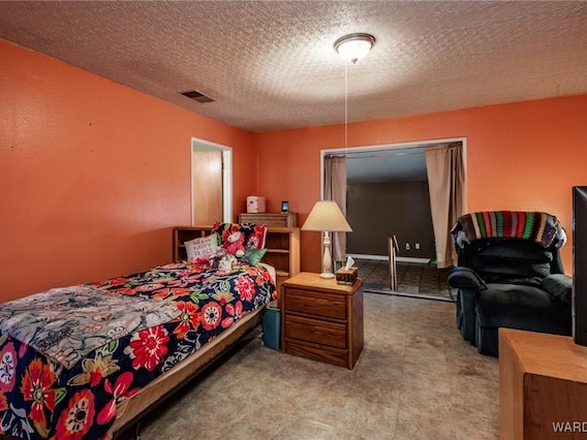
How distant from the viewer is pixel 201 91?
3.09 meters

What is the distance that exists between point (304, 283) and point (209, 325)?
86 centimetres

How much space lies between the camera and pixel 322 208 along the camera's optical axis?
8.37ft

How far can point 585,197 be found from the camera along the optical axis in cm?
93

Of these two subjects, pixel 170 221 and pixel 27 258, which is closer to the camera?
pixel 27 258

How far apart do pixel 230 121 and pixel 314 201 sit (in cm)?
172

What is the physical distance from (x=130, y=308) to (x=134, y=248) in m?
1.58

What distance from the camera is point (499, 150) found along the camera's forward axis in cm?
374

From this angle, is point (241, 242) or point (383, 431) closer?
point (383, 431)

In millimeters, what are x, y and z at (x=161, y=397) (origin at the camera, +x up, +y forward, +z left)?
(-1015, 1662, 758)

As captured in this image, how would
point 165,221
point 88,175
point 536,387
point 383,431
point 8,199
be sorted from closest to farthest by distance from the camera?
point 536,387
point 383,431
point 8,199
point 88,175
point 165,221

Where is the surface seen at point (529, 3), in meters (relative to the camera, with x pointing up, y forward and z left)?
(1.31, 1.86, -1.42)

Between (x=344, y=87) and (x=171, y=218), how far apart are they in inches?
95.6

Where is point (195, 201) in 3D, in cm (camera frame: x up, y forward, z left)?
(27, 436, 147)

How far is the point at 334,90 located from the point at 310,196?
5.92 feet

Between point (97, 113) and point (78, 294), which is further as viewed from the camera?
point (97, 113)

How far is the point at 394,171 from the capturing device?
5.96 metres

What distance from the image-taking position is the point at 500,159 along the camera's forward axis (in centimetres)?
374

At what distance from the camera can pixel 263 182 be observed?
196 inches

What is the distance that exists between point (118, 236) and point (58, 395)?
196cm

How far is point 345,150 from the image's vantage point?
14.5 feet

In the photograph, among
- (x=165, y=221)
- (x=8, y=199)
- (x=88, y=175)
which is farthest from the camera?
(x=165, y=221)

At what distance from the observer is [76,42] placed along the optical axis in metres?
2.10
